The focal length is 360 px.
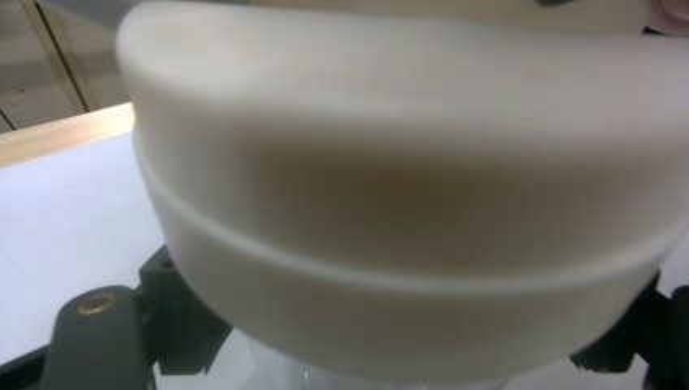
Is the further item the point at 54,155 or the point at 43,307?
the point at 54,155

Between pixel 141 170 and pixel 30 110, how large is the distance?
123.1 cm

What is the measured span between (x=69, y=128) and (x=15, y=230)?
0.518ft

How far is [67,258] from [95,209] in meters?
0.034

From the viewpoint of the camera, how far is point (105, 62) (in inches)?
45.95

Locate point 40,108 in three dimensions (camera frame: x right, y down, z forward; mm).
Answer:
(-946, -269, 1094)

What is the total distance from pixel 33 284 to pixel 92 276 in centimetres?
2.3

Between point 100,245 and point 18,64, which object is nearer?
point 100,245

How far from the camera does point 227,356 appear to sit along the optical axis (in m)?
0.128

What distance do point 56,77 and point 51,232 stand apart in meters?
1.244

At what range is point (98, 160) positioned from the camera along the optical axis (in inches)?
8.69

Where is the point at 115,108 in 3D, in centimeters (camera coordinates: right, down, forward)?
(-21.1, -8.0, 32.4)

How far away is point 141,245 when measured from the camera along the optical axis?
0.168 meters

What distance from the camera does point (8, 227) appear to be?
17.4 cm

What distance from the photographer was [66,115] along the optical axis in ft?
3.787

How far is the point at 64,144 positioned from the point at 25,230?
0.438ft

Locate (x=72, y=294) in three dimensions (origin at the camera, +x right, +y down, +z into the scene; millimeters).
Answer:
(-113, 41, 146)

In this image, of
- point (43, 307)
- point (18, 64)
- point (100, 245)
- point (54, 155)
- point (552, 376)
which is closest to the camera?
point (552, 376)

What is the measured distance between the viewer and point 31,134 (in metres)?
0.284

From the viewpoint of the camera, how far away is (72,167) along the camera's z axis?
0.704ft

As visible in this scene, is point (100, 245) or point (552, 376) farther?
point (100, 245)

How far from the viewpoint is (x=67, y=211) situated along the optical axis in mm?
184

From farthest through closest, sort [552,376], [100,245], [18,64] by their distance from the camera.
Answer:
1. [18,64]
2. [100,245]
3. [552,376]
